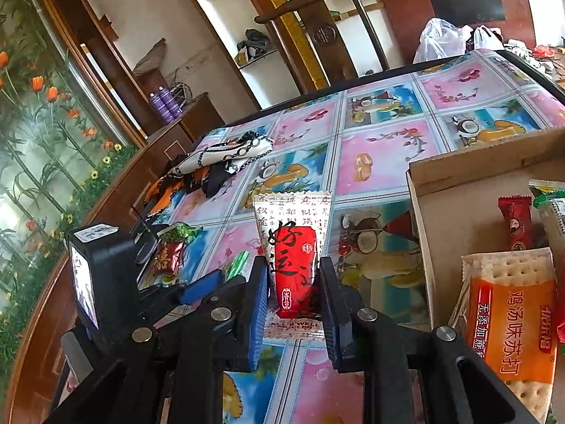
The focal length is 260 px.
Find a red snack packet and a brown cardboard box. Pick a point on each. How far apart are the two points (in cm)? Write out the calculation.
Red snack packet: at (294, 243), depth ≈ 11.3 cm
Brown cardboard box: at (455, 188), depth ≈ 21.7 cm
Gap in the image plane ≈ 16.1 cm
Depth gap = 21.7 - 11.3 = 10.4 cm
Total distance = √(gap in the image plane² + depth gap²) = √(16.1² + 10.4²) = 19.2 cm
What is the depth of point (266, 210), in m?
0.121
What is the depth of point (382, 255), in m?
0.214
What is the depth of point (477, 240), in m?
0.172
